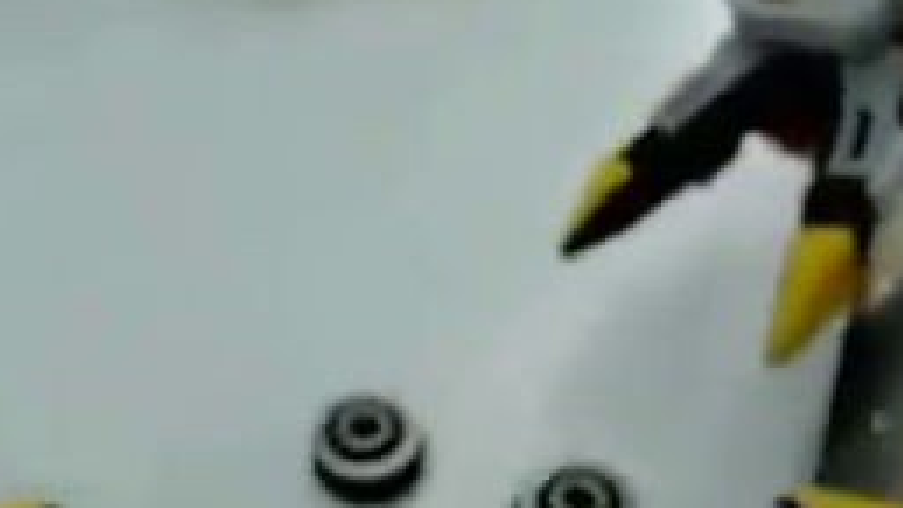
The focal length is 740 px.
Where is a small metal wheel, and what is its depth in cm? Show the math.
Location: (369, 457)
Endpoints: (313, 450), (425, 450)
Size in the image = 425 - 313 = 112 px
Physical size ~ 4.1 cm
Depth = focal length * physical size / size in the image = 740 * 4.1 / 112 = 27.1 cm
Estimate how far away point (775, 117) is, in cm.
29.2
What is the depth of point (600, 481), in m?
0.243
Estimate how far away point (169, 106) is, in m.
0.551
